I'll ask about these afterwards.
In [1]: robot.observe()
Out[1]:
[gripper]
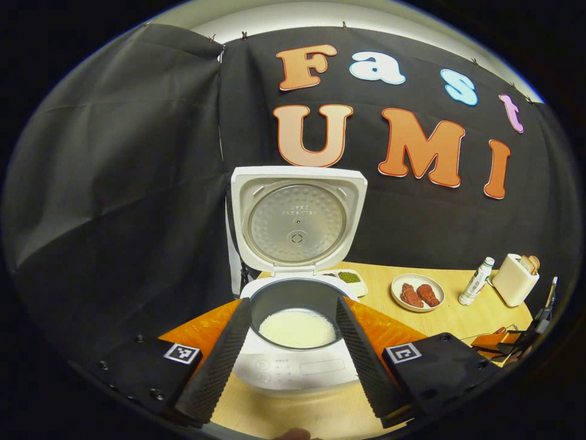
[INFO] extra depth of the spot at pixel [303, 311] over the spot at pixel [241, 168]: 11 centimetres.
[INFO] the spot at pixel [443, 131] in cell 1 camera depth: 51 centimetres.
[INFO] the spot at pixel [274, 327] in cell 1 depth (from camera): 37 centimetres.
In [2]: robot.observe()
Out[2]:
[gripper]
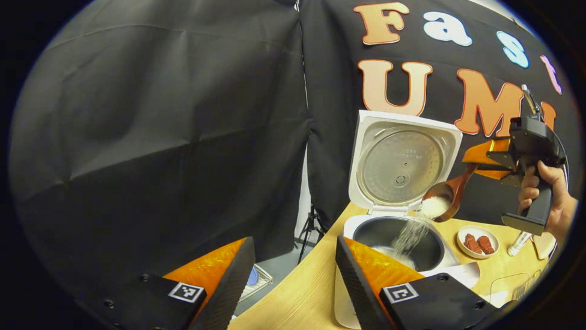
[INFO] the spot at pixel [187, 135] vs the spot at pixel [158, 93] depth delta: 10 centimetres.
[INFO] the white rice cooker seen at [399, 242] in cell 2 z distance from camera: 39 centimetres.
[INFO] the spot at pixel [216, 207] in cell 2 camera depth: 58 centimetres.
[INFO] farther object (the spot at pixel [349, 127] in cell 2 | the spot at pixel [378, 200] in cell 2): The spot at pixel [349, 127] in cell 2.
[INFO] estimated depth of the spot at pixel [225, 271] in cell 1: 106 centimetres.
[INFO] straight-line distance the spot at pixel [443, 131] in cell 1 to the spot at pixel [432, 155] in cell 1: 13 centimetres.
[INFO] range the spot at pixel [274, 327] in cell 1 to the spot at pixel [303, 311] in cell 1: 9 centimetres.
